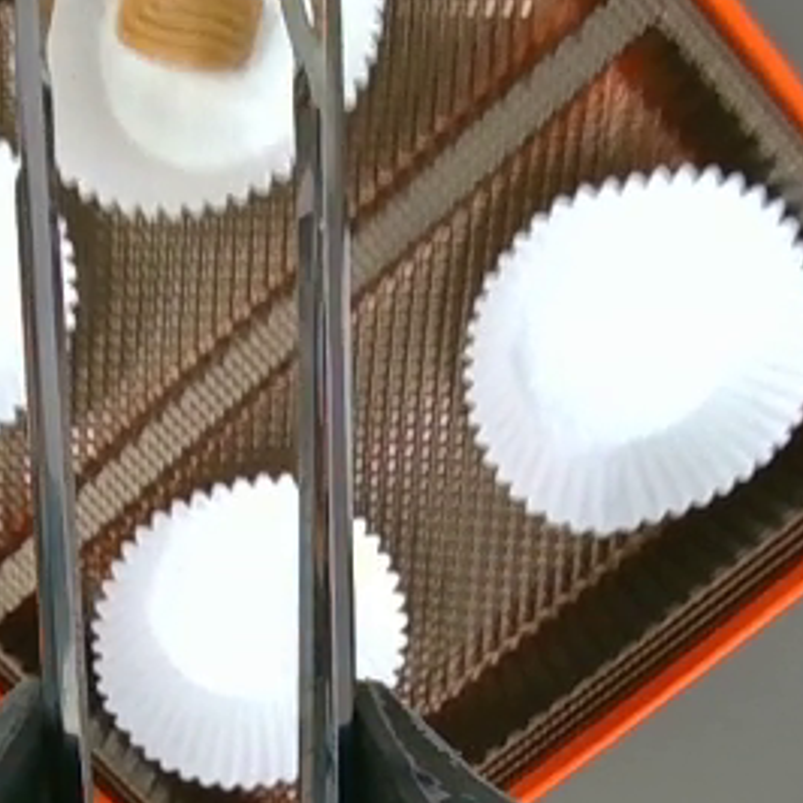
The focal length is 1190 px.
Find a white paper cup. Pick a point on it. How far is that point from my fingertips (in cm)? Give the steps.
Where the fingertips would meet: at (202, 702), depth: about 14.9 cm
White paper cup: at (650, 327), depth: about 24.9 cm
Ahead = object depth - fingertip depth = 24.9 - 14.9 = 10.0 cm
Right of the fingertips: about 9.2 cm
Down from the fingertips: about -6.5 cm
Distance = sqrt(ahead^2 + right^2 + down^2) = sqrt(10.0^2 + 9.2^2 + (-6.5)^2) = 15.1 cm
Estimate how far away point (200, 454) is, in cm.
27.9
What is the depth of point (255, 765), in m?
0.279
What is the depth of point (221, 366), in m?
0.244
